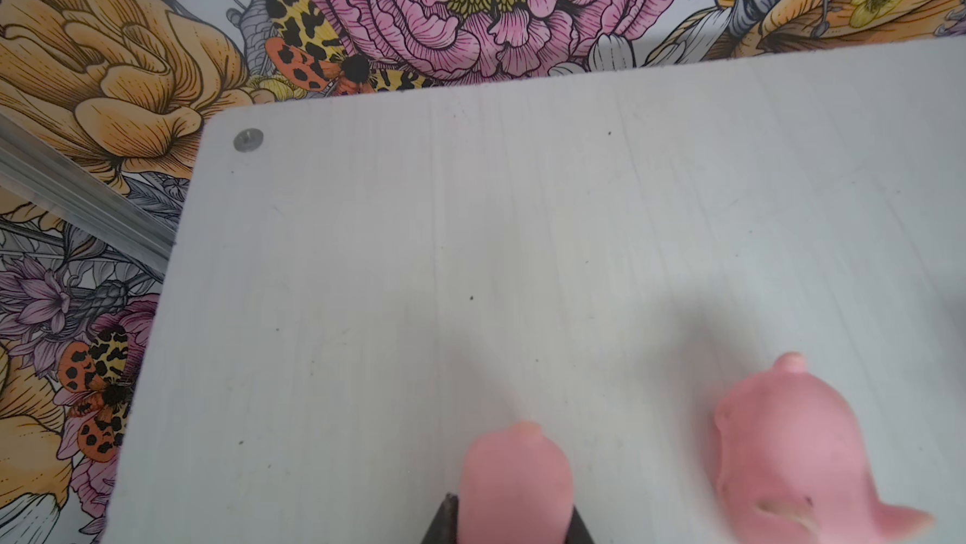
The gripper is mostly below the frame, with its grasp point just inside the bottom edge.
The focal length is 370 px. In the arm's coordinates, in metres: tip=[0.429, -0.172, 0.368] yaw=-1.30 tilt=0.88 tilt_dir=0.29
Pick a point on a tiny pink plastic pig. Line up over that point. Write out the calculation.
Tiny pink plastic pig: at (812, 521)
Going straight down, the gripper lands at: (505, 523)
Offset right in the picture: about 0.066 m
Offset up in the picture: about 0.001 m
Picture right, in the arm's axes = (cos(yaw), sin(yaw)) = (cos(-1.30), sin(-1.30)) = (0.267, -0.964)
Picture up, in the arm's axes = (-sin(yaw), cos(yaw)) = (0.964, 0.267)
Move = offset right * picture right + offset up * picture up = 0.066 * (0.267, -0.964) + 0.001 * (0.964, 0.267) = (0.019, -0.063) m
Goal = tip + move = (0.429, -0.172) + (0.019, -0.063) = (0.448, -0.235) m
Distance to move = sqrt(0.019^2 + (-0.063)^2) = 0.066 m
Lined up before moving (within 0.02 m)? 0.066 >= 0.02, so no
